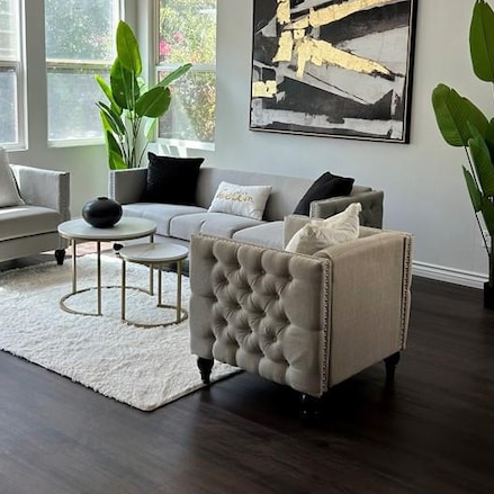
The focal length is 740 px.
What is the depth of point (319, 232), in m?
3.344
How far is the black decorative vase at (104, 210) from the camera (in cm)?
457.8
